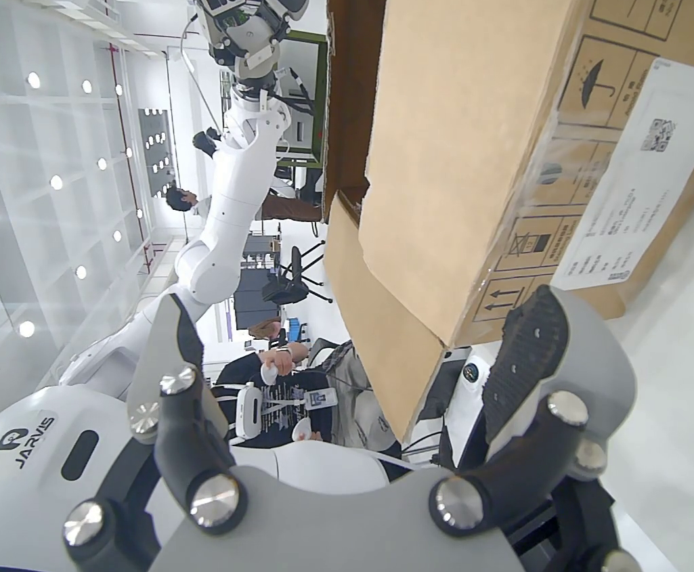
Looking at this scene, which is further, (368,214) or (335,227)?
(335,227)

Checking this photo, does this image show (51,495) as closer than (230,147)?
Yes

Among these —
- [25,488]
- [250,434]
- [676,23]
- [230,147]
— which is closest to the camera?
[676,23]

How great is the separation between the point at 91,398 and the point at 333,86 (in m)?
0.54

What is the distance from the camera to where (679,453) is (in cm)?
20.7

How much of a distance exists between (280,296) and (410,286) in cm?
308.8

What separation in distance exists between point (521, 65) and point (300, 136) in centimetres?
211.4

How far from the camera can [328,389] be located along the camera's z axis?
1095 mm

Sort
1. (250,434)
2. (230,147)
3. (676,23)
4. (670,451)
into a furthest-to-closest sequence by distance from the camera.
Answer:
(250,434), (230,147), (670,451), (676,23)

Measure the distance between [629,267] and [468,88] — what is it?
0.17m

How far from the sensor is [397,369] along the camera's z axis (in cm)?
27.5

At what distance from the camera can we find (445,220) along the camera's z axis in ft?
0.62

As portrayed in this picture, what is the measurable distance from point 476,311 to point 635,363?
6.40 inches

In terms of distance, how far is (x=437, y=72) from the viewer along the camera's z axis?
17.2 cm

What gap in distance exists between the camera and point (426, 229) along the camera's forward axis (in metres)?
0.21

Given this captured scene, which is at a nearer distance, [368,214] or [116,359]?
[368,214]

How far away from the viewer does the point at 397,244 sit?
23.8 centimetres

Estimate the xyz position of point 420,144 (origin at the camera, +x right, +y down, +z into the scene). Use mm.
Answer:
(44, -88, 196)

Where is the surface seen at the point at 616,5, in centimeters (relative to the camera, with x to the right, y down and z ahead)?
(10.8, -11.2, 11.1)

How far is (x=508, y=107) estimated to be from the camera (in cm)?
13.9

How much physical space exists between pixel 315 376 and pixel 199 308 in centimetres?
62.8

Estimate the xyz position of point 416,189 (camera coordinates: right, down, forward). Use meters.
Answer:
(0.043, -0.062, 0.207)

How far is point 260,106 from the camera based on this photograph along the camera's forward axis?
1.577 feet
